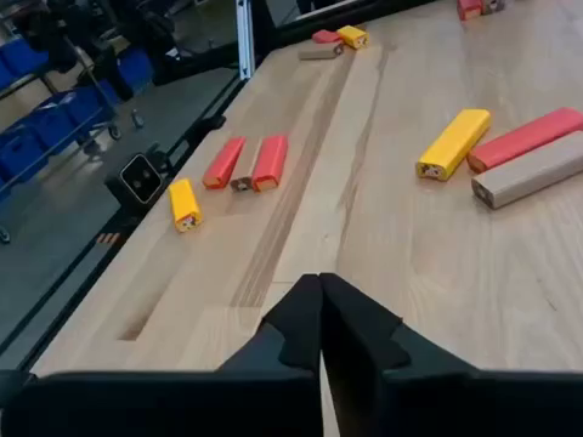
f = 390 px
Prompt: Does the yellow block at (445, 153) surpass 1.3 cm in width?
Response: yes

Prompt: Let me know the depth of the yellow block at (445, 153). Roughly is fine.
Response: 29 cm

